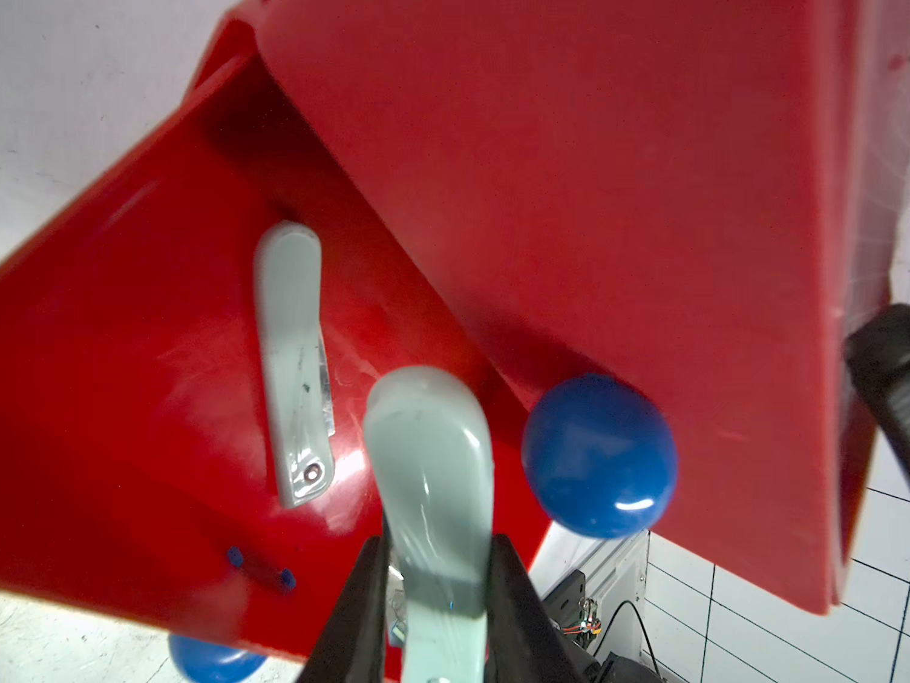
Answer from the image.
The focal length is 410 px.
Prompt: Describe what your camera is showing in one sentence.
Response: A black gripper has hold of a pale greenish handled object above an open red drawer, where a similar pale folding knife lies, with a round blue knob beside it.

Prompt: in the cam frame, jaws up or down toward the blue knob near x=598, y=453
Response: up

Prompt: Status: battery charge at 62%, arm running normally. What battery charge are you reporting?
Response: 62%

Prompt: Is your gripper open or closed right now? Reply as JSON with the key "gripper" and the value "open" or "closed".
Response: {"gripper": "closed"}

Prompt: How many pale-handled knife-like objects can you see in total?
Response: Two

